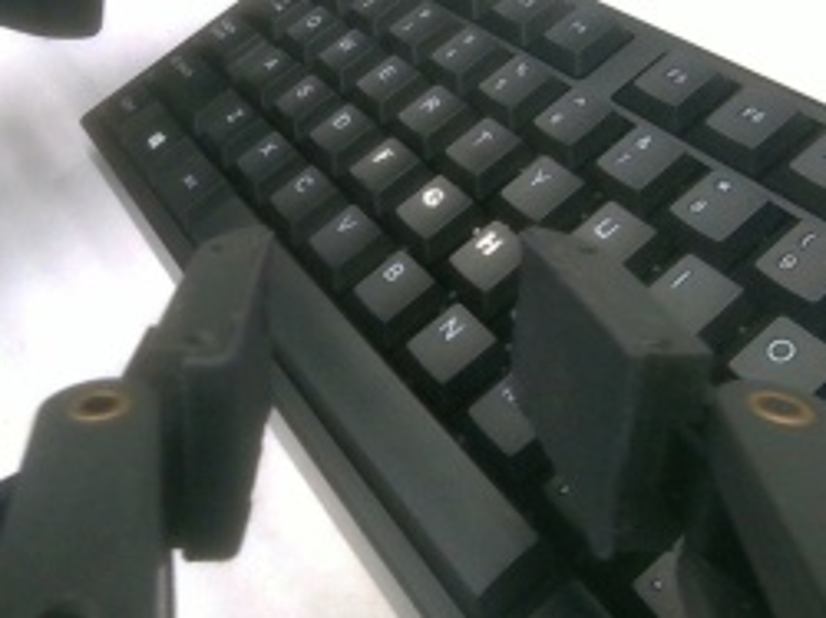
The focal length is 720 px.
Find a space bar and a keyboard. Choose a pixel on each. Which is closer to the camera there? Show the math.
Space bar: pixel (474, 540), depth ≈ 12.1 cm
Keyboard: pixel (414, 107), depth ≈ 18.4 cm
Depths: 12.1 < 18.4
Answer: space bar
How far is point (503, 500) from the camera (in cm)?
12.3
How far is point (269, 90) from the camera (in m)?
0.21
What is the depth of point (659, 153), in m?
0.15
